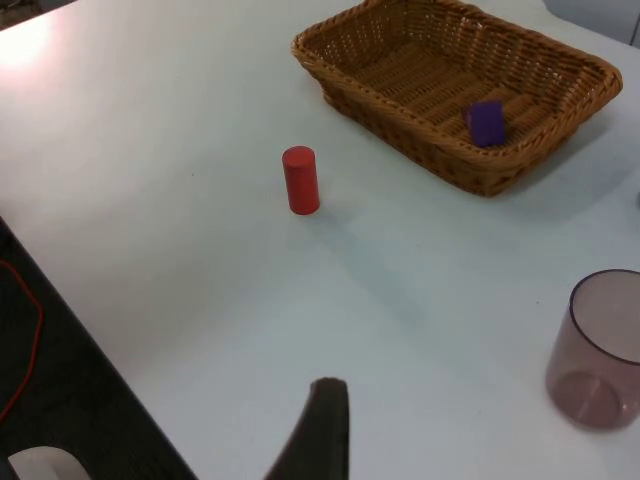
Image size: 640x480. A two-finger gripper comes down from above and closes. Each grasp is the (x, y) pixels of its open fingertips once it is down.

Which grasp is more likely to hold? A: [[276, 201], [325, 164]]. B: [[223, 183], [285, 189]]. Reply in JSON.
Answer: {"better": "A", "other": "finger_hits_object"}

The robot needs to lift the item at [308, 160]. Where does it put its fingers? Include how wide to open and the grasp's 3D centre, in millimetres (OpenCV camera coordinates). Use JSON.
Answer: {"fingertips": [[273, 185], [328, 179]], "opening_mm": 50, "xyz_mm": [-16, -68, 553]}

